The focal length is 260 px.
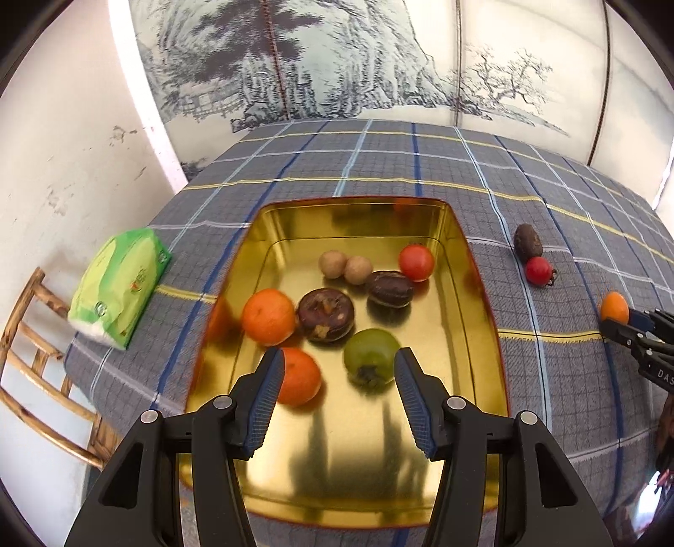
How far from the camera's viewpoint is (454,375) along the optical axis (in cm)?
16.3

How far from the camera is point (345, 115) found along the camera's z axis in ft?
2.05

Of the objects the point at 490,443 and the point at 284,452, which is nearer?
the point at 490,443

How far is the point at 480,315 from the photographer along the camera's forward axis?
151mm

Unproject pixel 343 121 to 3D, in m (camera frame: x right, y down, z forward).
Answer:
(0.012, -0.393, 0.536)

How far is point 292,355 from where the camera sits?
0.15 metres

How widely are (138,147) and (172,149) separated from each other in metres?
0.14

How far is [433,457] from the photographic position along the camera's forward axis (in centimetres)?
6.1

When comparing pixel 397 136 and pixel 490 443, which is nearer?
pixel 490 443

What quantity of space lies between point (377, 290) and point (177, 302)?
0.649 ft

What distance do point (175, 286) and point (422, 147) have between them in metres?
0.44

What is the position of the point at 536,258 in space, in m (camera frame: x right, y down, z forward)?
(0.188, -0.025, 0.193)

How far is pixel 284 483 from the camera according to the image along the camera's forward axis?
128 mm

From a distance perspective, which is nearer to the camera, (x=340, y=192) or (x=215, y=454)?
(x=215, y=454)

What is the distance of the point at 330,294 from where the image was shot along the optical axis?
187mm

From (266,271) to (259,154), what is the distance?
1.095ft

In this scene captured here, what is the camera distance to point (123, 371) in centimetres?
18.1

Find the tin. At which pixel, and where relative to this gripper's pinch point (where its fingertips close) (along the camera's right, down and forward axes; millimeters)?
[480,295], offset (92, -28, 19)
